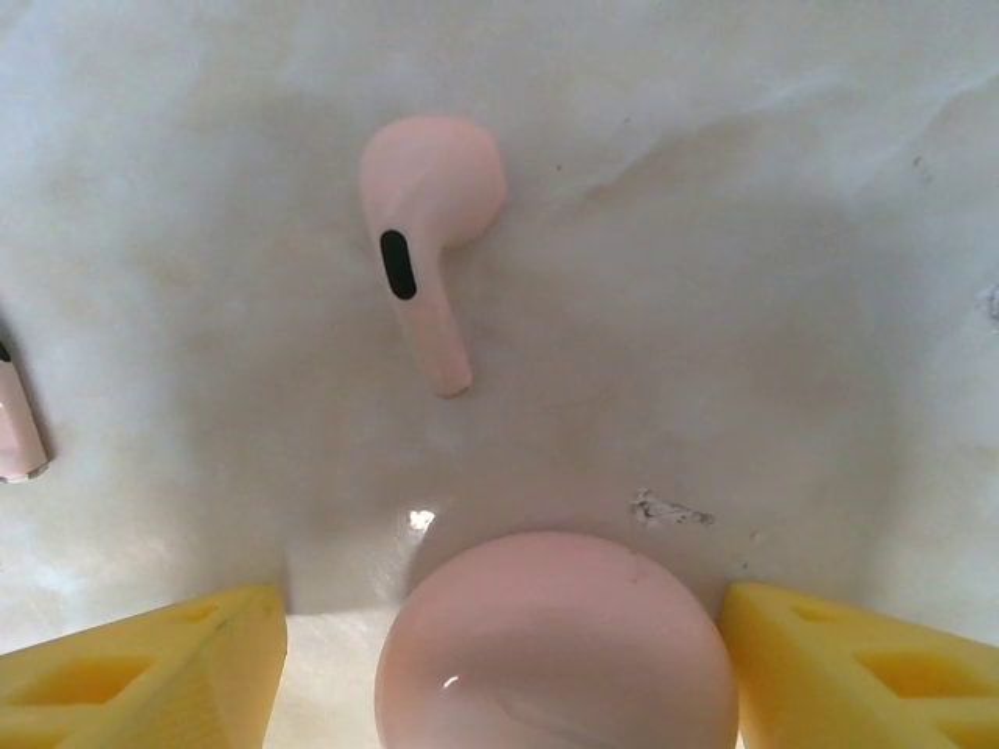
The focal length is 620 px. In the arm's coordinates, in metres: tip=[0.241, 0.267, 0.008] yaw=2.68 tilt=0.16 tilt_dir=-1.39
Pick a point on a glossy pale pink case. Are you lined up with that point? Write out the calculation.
Glossy pale pink case: pixel (554, 646)
Where the gripper would land: (504, 612)
Offset right in the image ≈ 0.008 m
Offset up in the image ≈ 0.008 m (measured parallel to the ground, though from here the point appears below the landing spot)
Image right, in the arm's axes = (cos(yaw), sin(yaw)) = (cos(2.68), sin(2.68)) = (-0.895, 0.445)
Image up, in the arm's axes = (-sin(yaw), cos(yaw)) = (-0.445, -0.895)
Move = offset right × image right + offset up × image up = 0.008 × (-0.895, 0.445) + 0.008 × (-0.445, -0.895) = (-0.011, -0.004) m
Target = tip + move = (0.241, 0.267) + (-0.011, -0.004) = (0.230, 0.263) m
Length of the move = √((-0.011)² + (-0.004)²) = 0.012 m
Lined up (within 0.02 m)? 0.012 < 0.02, so yes
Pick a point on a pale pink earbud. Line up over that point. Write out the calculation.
Pale pink earbud: pixel (425, 219)
Where the gripper would land: (504, 612)
Offset right in the image ≈ -0.008 m
Offset up in the image ≈ 0.059 m
Image right, in the arm's axes = (cos(yaw), sin(yaw)) = (cos(2.68), sin(2.68)) = (-0.895, 0.445)
Image up, in the arm's axes = (-sin(yaw), cos(yaw)) = (-0.445, -0.895)
Move = offset right × image right + offset up × image up = -0.008 × (-0.895, 0.445) + 0.059 × (-0.445, -0.895) = (-0.019, -0.056) m
Target = tip + move = (0.241, 0.267) + (-0.019, -0.056) = (0.222, 0.211) m
Length of the move = √((-0.019)² + (-0.056)²) = 0.059 m
Lined up before moving (within 0.02 m)? 0.059 ≥ 0.02, so no
